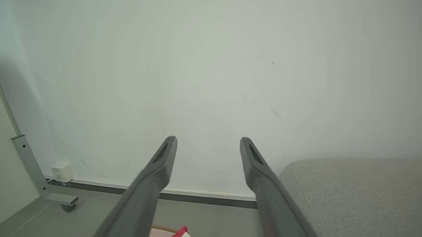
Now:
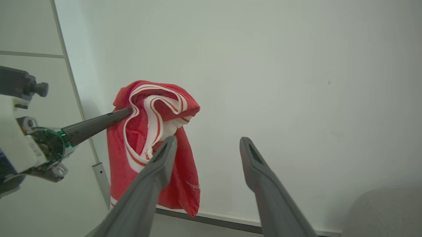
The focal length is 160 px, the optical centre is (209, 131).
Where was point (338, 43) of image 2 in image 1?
[285, 28]
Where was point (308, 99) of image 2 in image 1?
[254, 80]
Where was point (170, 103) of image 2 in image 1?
moved
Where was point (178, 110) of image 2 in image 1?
moved
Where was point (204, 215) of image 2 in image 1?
hidden
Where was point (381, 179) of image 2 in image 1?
[305, 154]
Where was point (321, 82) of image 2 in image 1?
[267, 64]
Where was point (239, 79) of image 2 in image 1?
[192, 50]
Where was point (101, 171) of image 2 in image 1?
[23, 146]
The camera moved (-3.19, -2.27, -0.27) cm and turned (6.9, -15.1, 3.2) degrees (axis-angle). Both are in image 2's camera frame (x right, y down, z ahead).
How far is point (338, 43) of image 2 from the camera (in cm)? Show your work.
Same point in image 1: (285, 28)
Lens distortion: too large to triangulate
Estimated depth ≈ 41.9 cm
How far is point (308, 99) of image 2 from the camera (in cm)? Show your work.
Same point in image 1: (254, 80)
Lens distortion: small
Without the rotation = (254, 80) rotated by (-6.9, 15.1, -3.2) degrees = (299, 92)
Shift in x = 299 - 308 = -9 px, too small to triangulate
Estimated depth ≈ 48.6 cm
